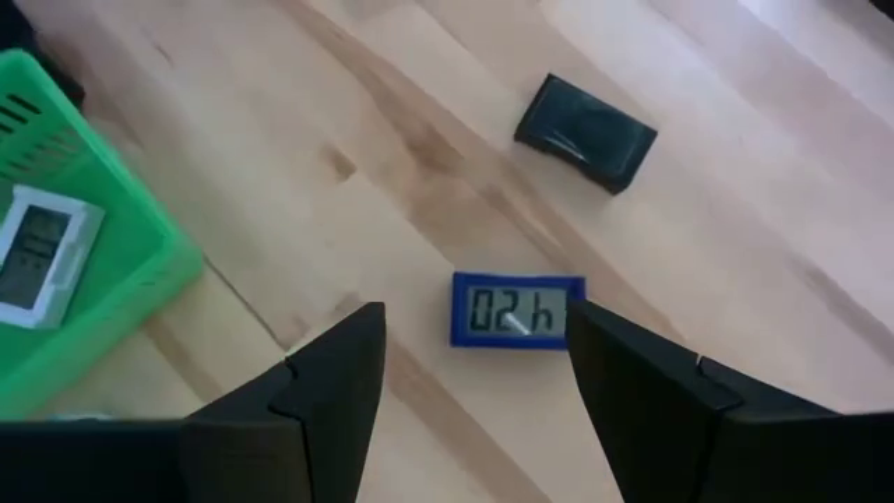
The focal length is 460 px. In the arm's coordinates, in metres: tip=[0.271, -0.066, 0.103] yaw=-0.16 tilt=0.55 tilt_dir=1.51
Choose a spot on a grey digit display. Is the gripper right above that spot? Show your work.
Grey digit display: at (517, 312)
Spot straight below the gripper: (480, 330)
Offset right in the image ≈ 0.016 m
Offset up in the image ≈ 0.009 m
Image right, in the arm's axes = (cos(yaw), sin(yaw)) = (cos(-0.16), sin(-0.16)) = (0.987, -0.159)
Image up, in the arm's axes = (-sin(yaw), cos(yaw)) = (0.159, 0.987)
Move = offset right × image right + offset up × image up = 0.016 × (0.987, -0.159) + 0.009 × (0.159, 0.987) = (0.017, 0.006) m
New position = tip + move = (0.271, -0.066) + (0.017, 0.006) = (0.288, -0.060) m
Distance to move = √(0.017² + 0.006²) = 0.018 m
Lined up (within 0.02 m)? 0.018 < 0.02, so yes
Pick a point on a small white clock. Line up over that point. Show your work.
Small white clock: at (50, 224)
Spot straight below the gripper: (480, 330)
Offset right in the image ≈ -0.203 m
Offset up in the image ≈ 0.048 m
Image right, in the arm's axes = (cos(yaw), sin(yaw)) = (cos(-0.16), sin(-0.16)) = (0.987, -0.159)
Image up, in the arm's axes = (-sin(yaw), cos(yaw)) = (0.159, 0.987)
Move = offset right × image right + offset up × image up = -0.203 × (0.987, -0.159) + 0.048 × (0.159, 0.987) = (-0.193, 0.080) m
New position = tip + move = (0.271, -0.066) + (-0.193, 0.080) = (0.078, 0.014) m
Distance to move = √((-0.193)² + 0.080²) = 0.209 m
Already lined up (within 0.02 m)? 0.209 ≥ 0.02, so no
